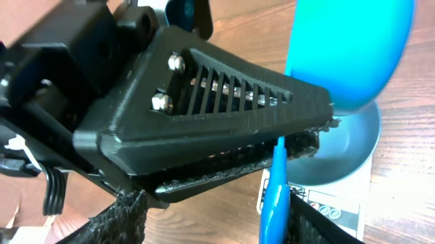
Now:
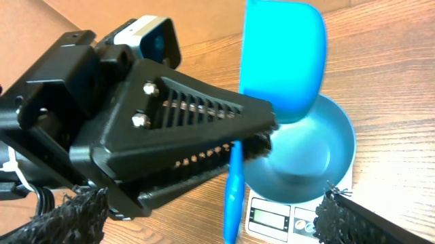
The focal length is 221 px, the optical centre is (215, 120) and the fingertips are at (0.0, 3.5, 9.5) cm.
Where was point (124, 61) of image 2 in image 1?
[146, 27]
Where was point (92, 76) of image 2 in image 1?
[104, 43]
